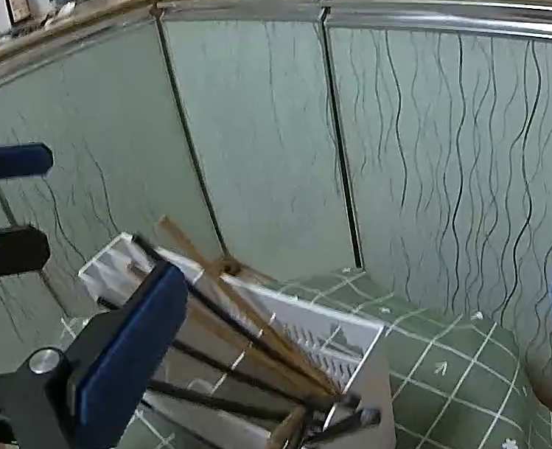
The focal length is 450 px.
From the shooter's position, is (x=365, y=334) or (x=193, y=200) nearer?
(x=365, y=334)

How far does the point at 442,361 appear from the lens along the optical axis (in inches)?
16.50

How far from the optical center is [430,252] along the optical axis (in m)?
0.67

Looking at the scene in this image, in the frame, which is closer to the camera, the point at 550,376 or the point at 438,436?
the point at 438,436

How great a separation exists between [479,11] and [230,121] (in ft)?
1.79

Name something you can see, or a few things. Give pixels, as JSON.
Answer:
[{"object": "white slotted utensil caddy", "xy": [362, 439]}]

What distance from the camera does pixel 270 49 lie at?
2.204 ft

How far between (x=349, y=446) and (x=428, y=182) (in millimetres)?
429

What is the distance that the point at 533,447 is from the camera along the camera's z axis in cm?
33.1

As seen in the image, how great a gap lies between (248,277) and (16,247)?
1065 millimetres

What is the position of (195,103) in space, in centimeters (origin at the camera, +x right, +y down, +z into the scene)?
(-17.4, -24.7, 92.4)

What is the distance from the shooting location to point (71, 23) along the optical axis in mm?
741

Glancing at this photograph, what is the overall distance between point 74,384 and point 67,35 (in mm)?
844

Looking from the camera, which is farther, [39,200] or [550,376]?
[39,200]

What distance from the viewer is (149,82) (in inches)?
35.77

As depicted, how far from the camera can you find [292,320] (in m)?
0.30

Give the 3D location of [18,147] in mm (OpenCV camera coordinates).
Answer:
(-151, -36, 230)

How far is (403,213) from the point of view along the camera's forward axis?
0.67m
